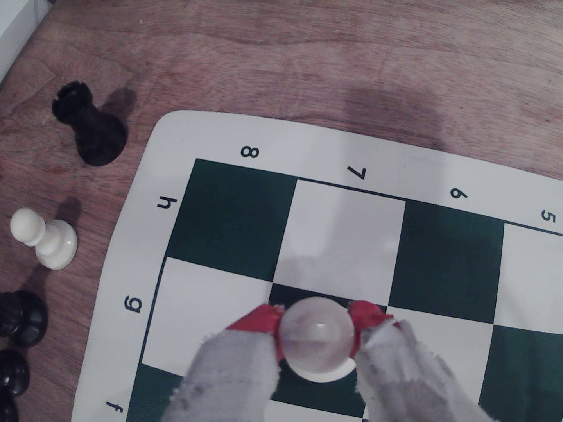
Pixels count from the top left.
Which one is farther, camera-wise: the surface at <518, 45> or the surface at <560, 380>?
The surface at <518, 45>

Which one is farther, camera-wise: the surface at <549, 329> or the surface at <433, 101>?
The surface at <433, 101>

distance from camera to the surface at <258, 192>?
6.4 in

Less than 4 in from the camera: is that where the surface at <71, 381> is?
Nope

